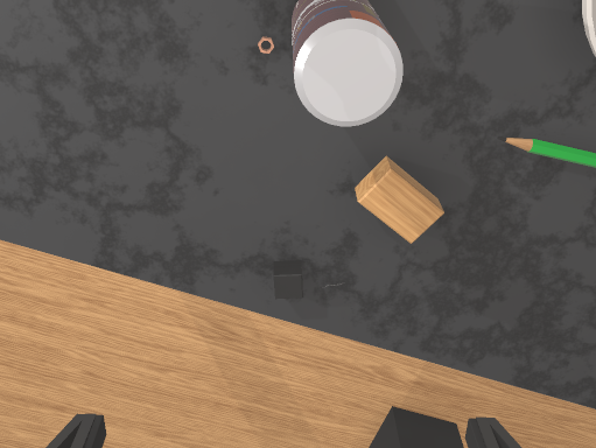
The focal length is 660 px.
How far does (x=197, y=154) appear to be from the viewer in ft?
1.565

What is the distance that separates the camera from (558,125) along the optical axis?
472 millimetres

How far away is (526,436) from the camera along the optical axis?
1.774 metres

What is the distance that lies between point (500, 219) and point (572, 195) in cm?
5.4

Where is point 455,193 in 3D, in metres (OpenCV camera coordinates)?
(0.118, -0.023, 0.495)

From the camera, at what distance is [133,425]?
1734 millimetres

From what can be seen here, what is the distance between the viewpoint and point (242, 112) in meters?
0.463

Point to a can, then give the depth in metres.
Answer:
(343, 55), 0.311 metres

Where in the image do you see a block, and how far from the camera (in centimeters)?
(398, 200), 46.8 centimeters

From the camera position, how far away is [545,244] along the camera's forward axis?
1.698ft

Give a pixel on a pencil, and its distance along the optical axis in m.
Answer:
(567, 154), 0.472 m

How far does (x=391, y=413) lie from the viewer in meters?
1.701

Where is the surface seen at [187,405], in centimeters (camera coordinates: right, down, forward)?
(-28.9, 47.2, 170.4)

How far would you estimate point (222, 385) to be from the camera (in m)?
1.674

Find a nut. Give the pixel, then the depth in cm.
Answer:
[261, 48], 43.8 cm
